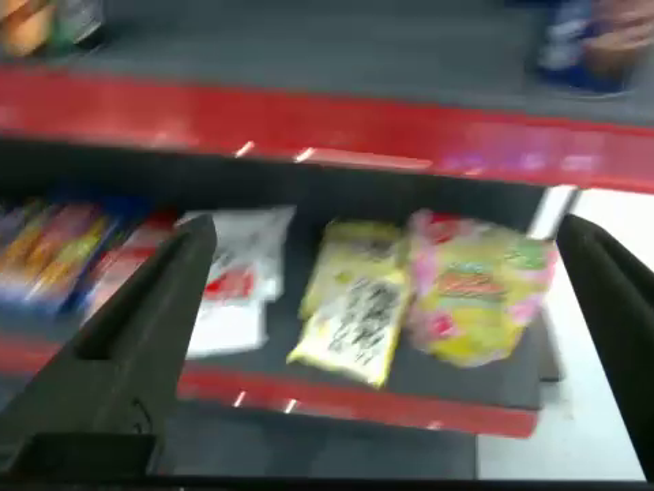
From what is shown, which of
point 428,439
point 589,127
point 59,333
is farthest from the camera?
point 428,439

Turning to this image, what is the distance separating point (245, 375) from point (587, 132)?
0.496 meters

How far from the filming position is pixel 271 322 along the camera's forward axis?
655mm

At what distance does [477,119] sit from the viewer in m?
0.266

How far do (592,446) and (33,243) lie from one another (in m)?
1.218

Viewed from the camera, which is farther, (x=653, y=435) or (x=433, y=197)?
(x=433, y=197)

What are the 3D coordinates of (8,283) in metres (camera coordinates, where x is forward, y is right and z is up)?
(0.686, -0.465, -0.055)

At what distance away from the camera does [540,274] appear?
1.640 feet

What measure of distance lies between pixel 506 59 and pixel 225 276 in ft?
1.568

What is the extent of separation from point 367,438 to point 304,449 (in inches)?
5.21

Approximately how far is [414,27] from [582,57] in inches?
5.48

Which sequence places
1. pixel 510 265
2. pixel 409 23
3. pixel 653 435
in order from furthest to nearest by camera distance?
pixel 510 265
pixel 409 23
pixel 653 435

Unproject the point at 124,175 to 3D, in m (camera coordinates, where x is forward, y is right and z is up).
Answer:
(0.794, -0.346, 0.121)

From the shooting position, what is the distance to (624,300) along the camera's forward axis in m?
0.090

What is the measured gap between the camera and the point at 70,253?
0.720 m

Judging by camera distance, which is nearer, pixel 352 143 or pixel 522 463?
pixel 352 143

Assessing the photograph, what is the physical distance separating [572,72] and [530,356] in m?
0.461

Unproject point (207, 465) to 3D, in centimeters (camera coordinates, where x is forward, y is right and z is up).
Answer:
(91.3, -23.7, -44.1)

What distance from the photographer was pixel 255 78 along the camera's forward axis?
0.941ft

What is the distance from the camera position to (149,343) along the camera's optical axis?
3.37 inches

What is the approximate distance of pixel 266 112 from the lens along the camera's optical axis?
282 millimetres

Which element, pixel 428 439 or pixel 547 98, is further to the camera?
pixel 428 439

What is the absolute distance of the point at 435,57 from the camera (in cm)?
31.3
